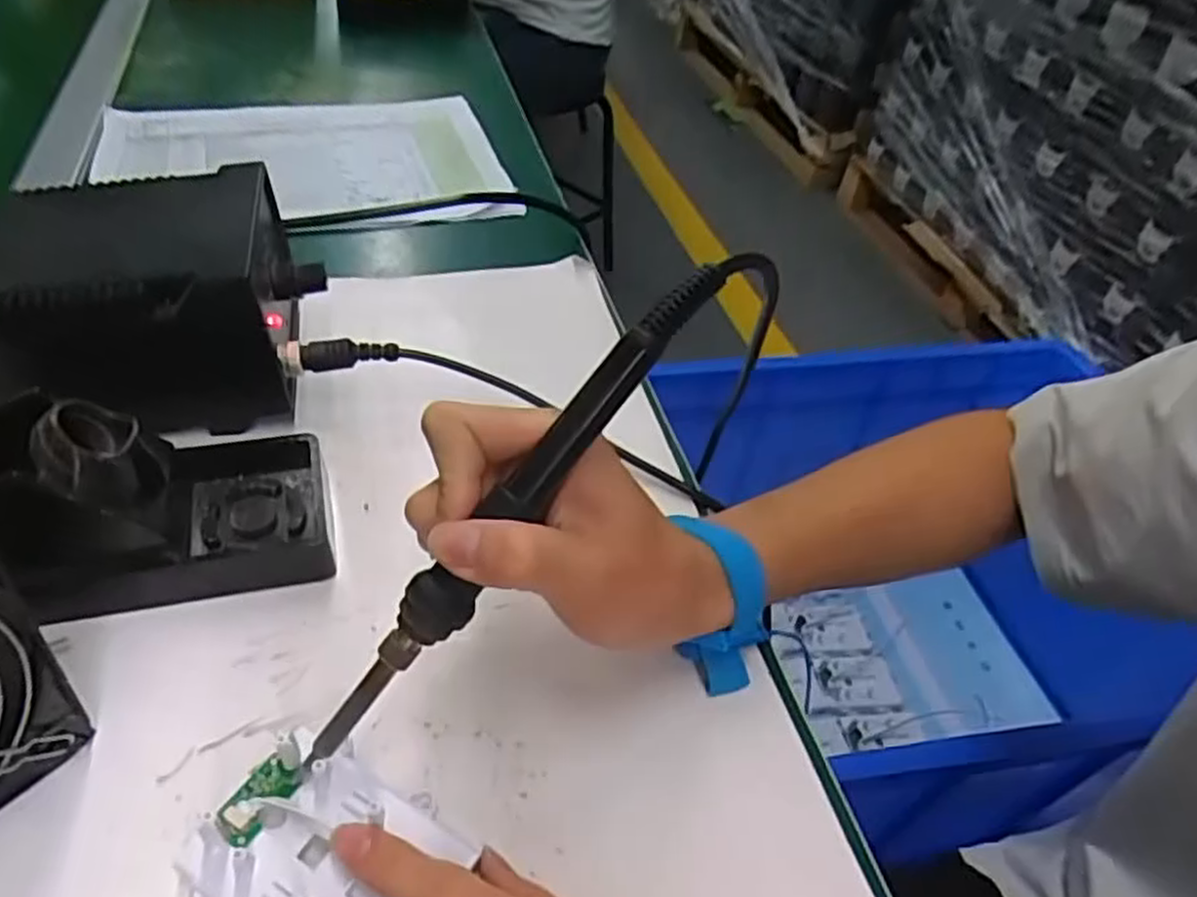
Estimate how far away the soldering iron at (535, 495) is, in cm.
24.7
